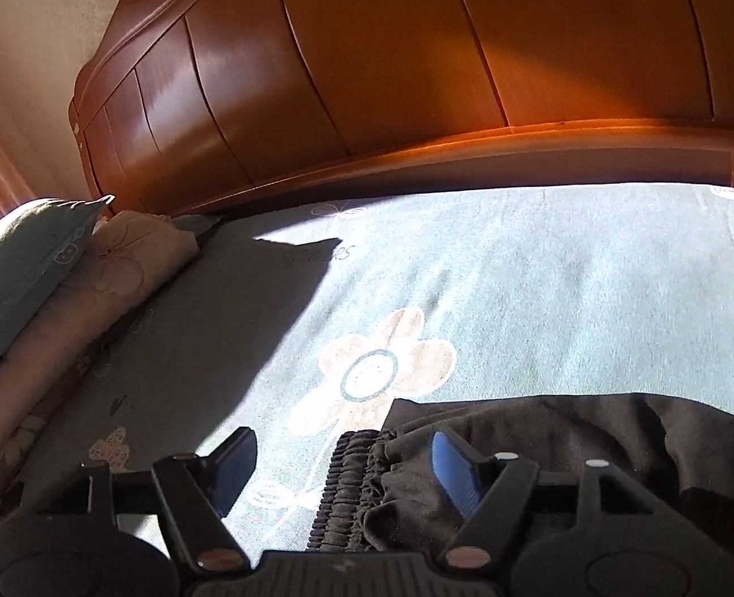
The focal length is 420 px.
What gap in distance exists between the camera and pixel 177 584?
49 mm

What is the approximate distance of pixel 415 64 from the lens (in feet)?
1.60

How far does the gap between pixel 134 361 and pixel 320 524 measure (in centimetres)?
51.9

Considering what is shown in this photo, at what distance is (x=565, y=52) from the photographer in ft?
1.22

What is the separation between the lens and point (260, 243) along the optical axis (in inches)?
28.48

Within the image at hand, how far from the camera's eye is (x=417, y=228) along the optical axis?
1.736ft

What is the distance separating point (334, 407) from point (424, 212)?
30.4cm

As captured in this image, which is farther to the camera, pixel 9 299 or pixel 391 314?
pixel 9 299

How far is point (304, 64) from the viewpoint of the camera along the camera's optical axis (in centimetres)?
57.7

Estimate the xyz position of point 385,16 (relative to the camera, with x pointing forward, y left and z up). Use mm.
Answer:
(462, -29, 372)

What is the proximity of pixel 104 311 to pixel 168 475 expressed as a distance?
0.76 meters

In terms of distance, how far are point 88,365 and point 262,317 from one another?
1.485 ft

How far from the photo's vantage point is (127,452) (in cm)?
44.0

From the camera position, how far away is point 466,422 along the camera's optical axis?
220 mm

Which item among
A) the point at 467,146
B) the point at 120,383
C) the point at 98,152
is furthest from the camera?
the point at 98,152

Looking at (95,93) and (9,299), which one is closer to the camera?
(9,299)

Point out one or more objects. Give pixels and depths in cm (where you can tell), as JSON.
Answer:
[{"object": "black garment", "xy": [602, 453]}, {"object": "bed", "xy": [546, 306], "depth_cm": 34.2}, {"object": "wooden headboard", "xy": [405, 80], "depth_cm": 51.4}]

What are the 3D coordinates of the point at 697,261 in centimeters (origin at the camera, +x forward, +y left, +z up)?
(29.2, -29.8, 4.1)
